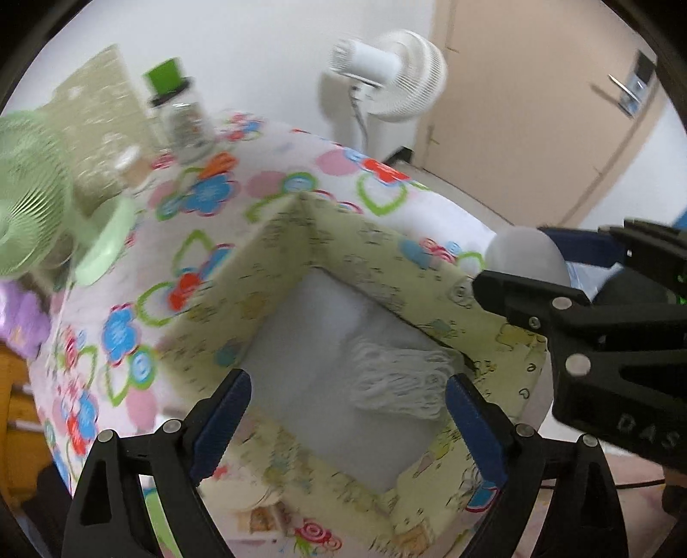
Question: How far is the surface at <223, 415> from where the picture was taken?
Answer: 8.2 centimetres.

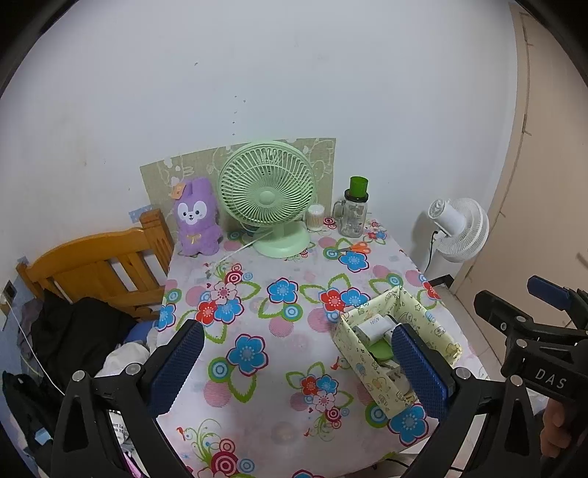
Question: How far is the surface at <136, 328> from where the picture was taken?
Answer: 74.1 centimetres.

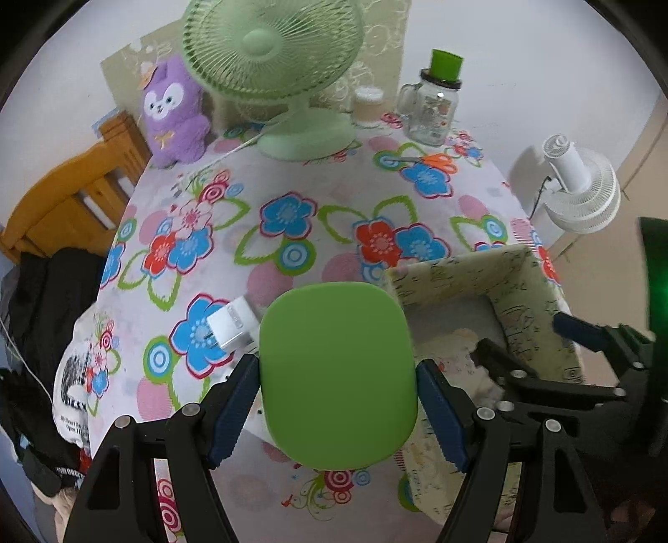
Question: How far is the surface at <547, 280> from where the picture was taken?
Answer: 17.2 centimetres.

